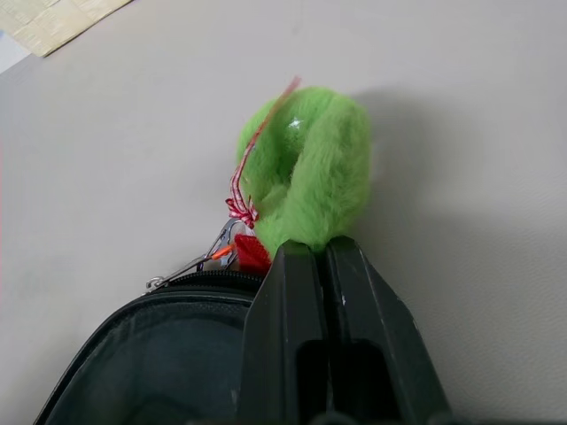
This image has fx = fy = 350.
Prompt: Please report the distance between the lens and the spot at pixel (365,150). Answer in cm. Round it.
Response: 9 cm

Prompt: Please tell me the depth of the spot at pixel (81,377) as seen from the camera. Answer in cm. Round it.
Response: 14 cm

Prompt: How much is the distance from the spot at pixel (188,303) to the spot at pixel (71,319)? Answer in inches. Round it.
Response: 5 in

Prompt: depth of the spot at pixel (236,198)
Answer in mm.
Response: 114 mm

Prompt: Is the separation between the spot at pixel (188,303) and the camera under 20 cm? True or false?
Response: True

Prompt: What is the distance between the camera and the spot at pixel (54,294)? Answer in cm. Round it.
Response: 20 cm

